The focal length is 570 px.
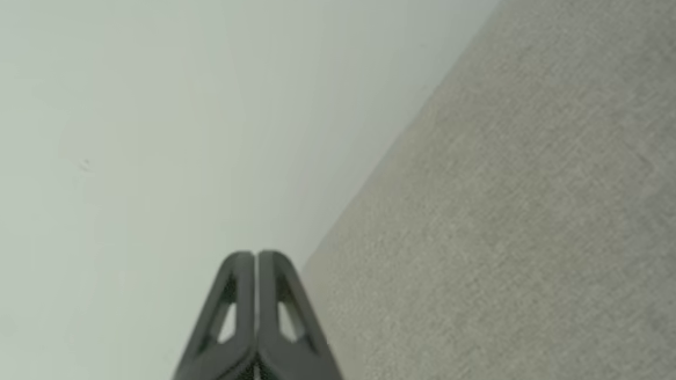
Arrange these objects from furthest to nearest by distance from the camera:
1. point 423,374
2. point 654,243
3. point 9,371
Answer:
point 9,371 → point 423,374 → point 654,243

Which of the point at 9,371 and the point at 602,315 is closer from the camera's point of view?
the point at 602,315

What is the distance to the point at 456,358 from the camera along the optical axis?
0.269 meters

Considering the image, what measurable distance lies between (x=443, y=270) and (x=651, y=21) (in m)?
0.143

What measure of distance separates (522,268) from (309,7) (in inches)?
16.66

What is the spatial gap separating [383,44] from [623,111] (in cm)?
40.3

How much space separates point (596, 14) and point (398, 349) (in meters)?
0.193

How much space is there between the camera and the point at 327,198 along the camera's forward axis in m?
0.726

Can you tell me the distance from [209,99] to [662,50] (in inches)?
19.07

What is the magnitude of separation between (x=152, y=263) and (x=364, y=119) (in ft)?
1.160

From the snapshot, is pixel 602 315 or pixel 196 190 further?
pixel 196 190

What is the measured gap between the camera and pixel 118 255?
75.4cm

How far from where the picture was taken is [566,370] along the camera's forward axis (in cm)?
21.7

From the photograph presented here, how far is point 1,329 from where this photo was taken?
81.0 centimetres

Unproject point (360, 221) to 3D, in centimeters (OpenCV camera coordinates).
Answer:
(1.6, 2.4, 44.5)

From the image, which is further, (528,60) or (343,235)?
(343,235)

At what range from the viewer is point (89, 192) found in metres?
0.697

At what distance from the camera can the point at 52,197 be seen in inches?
27.41

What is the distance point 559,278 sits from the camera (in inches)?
9.34

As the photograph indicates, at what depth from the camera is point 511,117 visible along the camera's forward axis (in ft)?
1.043

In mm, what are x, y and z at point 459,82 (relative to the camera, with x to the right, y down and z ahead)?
(79, -71, 397)

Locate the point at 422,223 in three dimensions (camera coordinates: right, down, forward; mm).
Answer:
(50, 20, 352)

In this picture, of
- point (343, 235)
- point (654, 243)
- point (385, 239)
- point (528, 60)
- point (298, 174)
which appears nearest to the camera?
point (654, 243)
